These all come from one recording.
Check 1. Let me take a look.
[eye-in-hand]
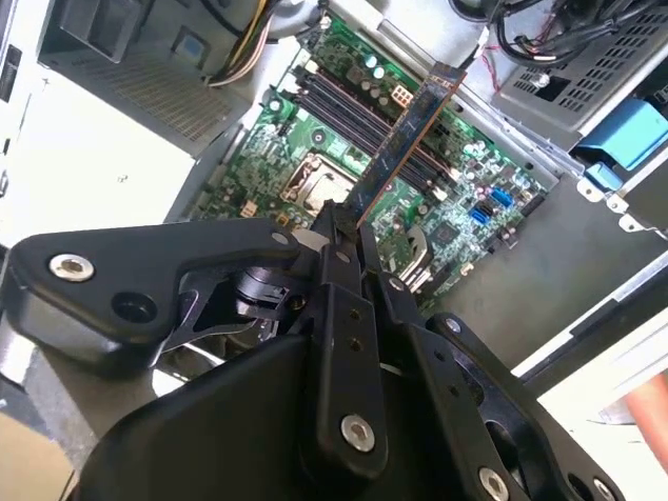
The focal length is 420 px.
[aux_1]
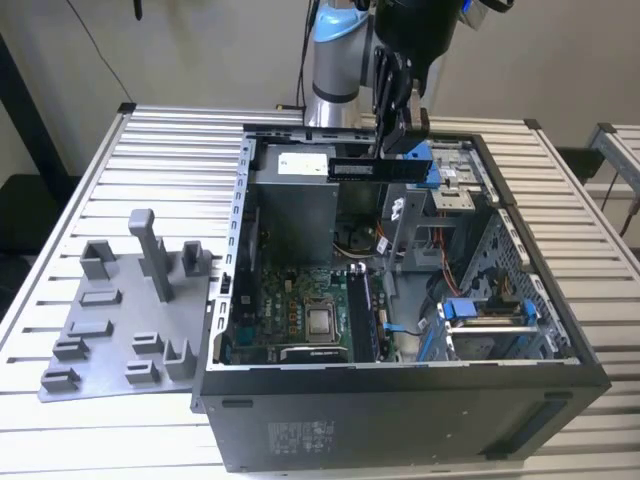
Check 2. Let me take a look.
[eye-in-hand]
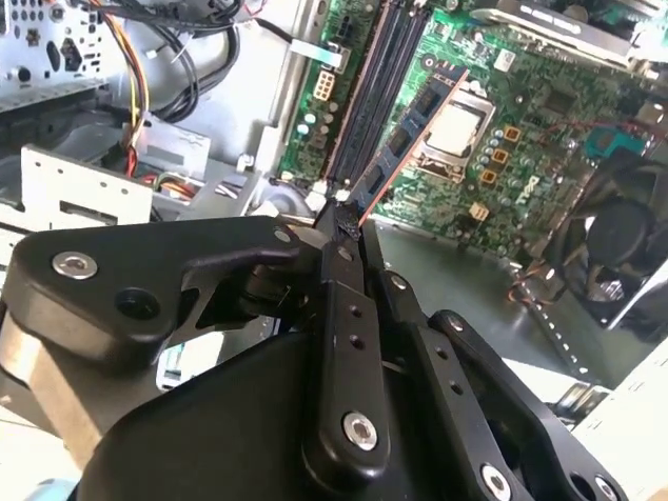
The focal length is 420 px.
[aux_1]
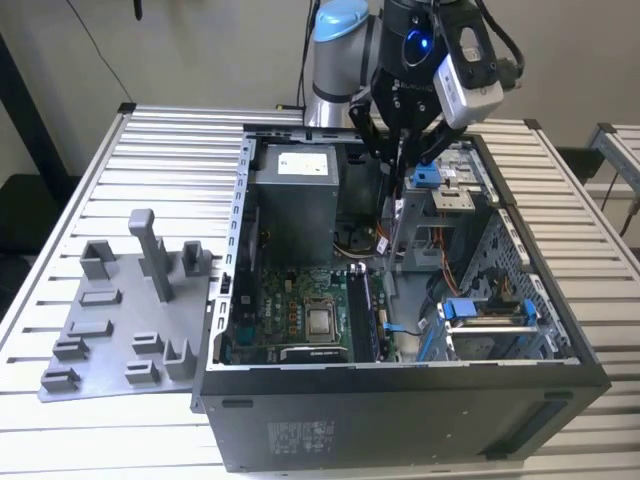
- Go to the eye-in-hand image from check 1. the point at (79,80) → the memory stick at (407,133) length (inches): 6.6
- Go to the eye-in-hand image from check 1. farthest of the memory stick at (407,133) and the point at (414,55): point at (414,55)
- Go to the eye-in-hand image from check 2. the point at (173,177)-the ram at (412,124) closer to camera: ram at (412,124)
